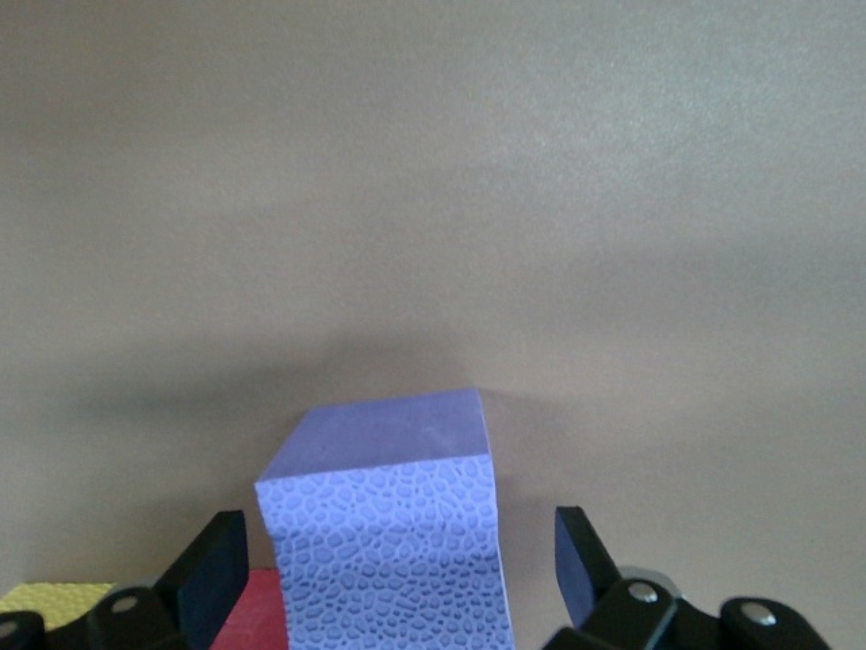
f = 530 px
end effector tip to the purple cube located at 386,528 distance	3.4cm.
